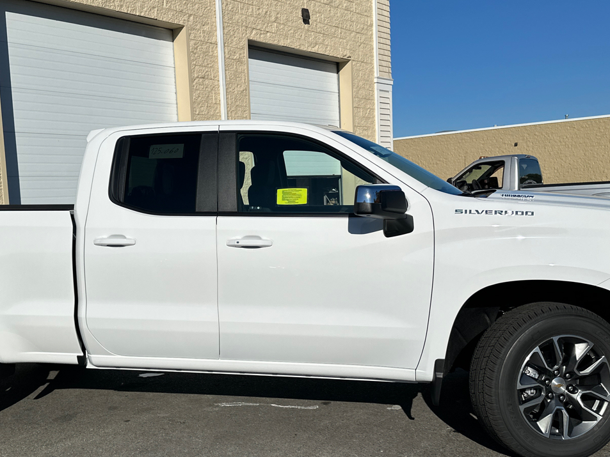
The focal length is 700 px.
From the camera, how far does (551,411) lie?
4031mm

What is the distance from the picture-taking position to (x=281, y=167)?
445 cm

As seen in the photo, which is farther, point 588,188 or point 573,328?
point 588,188

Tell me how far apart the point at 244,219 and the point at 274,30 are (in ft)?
35.5

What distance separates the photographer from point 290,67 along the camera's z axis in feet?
49.7

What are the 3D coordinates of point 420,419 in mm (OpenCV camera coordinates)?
(781, 1311, 4818)

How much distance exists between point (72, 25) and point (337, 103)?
23.3 feet

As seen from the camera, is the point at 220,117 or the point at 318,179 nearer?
the point at 318,179

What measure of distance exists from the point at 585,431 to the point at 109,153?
3319 mm

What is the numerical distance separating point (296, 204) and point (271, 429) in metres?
1.53

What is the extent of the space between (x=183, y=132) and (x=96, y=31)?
7.50 metres

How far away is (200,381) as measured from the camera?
584 centimetres

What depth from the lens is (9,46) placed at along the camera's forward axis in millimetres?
9893

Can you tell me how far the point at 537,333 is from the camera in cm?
398

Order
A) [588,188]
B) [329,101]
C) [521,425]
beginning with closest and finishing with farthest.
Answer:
[521,425] → [588,188] → [329,101]

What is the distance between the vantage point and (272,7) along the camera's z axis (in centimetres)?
1431

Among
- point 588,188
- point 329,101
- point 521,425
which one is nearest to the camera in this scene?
point 521,425

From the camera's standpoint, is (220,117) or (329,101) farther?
(329,101)

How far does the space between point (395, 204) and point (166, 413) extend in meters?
2.34

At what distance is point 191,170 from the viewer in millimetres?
4445

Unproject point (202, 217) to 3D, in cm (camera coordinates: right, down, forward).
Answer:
(-64, -7, 430)

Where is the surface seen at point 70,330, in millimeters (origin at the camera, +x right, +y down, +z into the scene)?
(-1514, 661, 4370)

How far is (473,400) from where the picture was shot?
4070 millimetres
